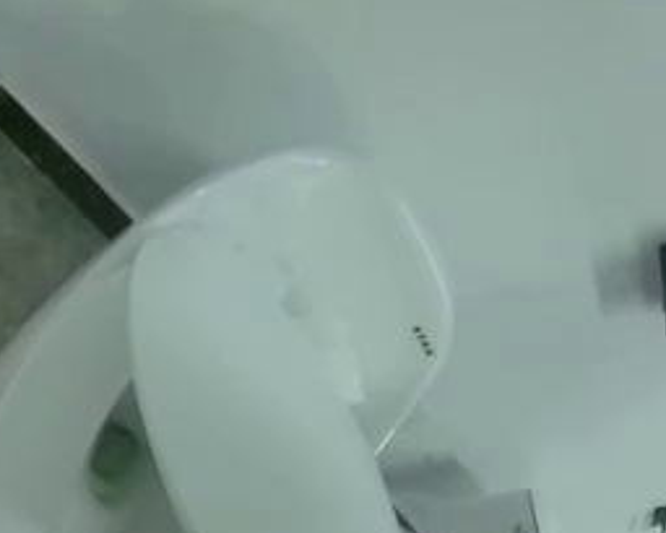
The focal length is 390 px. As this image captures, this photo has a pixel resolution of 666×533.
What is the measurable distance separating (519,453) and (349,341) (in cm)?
88.6

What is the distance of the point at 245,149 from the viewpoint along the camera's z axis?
72.3 cm

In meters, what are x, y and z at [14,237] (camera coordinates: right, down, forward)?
(-0.608, -0.089, 0.621)

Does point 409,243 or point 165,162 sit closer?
point 409,243

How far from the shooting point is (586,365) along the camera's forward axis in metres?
0.89

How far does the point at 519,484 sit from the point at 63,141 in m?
1.59

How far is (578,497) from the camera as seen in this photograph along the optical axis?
1.17 m

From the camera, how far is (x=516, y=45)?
23.74 inches

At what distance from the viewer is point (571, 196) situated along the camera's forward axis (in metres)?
0.71

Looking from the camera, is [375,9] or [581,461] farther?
[581,461]

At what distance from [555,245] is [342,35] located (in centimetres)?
52.8

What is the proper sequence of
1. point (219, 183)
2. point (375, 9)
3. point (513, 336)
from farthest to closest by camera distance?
point (513, 336) → point (375, 9) → point (219, 183)

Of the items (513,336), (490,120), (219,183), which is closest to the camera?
(219,183)

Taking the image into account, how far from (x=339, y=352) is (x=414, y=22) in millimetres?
508

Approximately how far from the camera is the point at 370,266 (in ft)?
1.66

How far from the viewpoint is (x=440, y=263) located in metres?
0.53

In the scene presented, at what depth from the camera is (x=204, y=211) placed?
406mm

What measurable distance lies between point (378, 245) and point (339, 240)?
0.156 feet

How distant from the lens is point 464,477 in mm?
1169

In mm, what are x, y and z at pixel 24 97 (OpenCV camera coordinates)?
(-610, -399, 667)

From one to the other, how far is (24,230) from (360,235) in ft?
2.17

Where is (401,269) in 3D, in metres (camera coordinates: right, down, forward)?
(0.085, 0.002, 0.508)

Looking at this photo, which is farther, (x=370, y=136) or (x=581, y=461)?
(x=581, y=461)
